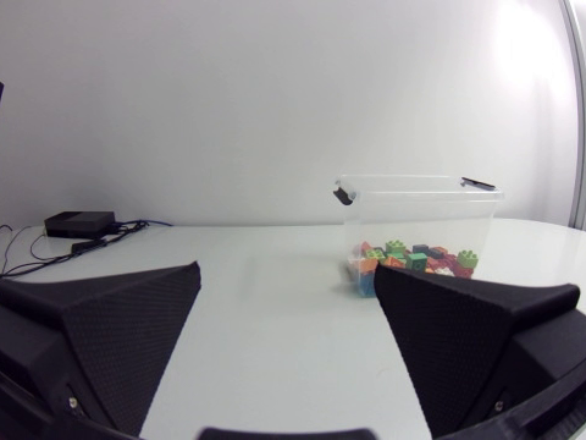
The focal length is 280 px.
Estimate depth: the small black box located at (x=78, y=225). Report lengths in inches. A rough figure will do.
25 inches
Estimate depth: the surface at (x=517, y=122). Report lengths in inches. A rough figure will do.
30 inches
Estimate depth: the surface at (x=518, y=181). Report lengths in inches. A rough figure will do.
32 inches
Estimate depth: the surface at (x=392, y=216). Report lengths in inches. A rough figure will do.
15 inches
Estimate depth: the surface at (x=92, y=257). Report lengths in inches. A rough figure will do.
21 inches
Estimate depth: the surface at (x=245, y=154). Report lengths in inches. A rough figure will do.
30 inches
